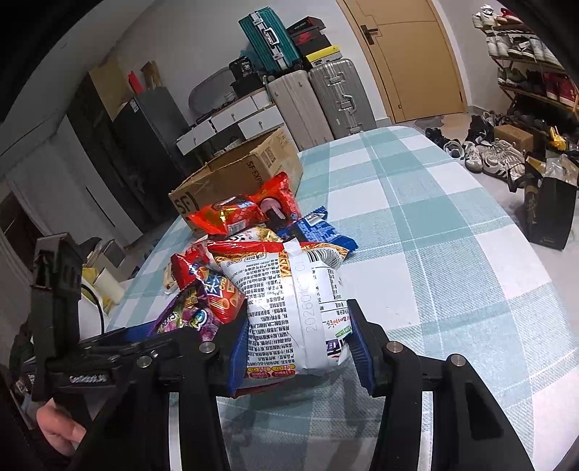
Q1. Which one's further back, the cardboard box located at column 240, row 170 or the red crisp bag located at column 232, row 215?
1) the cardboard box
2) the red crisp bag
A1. 1

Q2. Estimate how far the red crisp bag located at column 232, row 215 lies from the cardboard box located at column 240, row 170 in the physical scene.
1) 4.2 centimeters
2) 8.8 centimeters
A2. 2

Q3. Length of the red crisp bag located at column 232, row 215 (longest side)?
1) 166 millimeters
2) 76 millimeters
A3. 2

